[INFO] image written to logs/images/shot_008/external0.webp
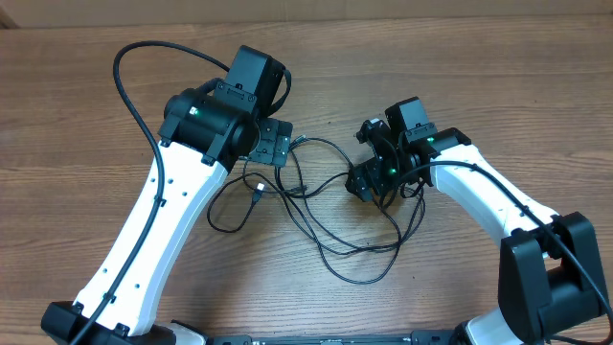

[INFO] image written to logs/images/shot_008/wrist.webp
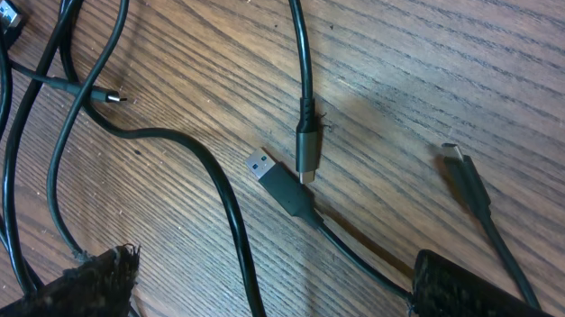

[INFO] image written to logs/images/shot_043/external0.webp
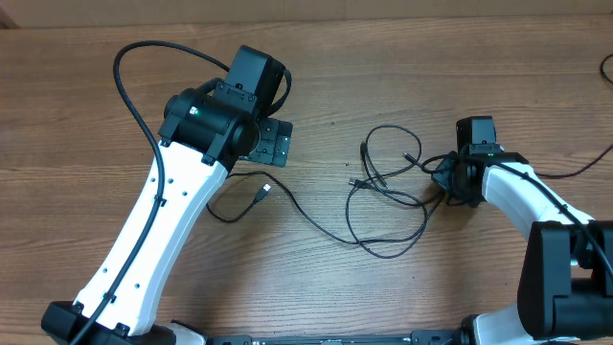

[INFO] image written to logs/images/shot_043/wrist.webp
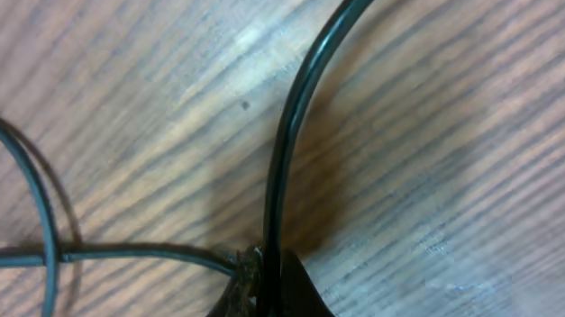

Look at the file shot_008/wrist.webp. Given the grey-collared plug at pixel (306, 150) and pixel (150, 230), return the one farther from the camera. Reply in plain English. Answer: Pixel (150, 230) is farther.
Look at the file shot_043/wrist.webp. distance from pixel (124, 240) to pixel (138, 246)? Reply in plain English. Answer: 0.2 inches
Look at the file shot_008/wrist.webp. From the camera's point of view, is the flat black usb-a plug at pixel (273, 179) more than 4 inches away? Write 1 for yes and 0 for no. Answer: 1
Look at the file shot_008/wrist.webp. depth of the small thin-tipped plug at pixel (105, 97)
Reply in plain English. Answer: About 6.2 inches from the camera.
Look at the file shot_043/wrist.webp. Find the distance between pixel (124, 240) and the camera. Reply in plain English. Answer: That's 4.4 inches.
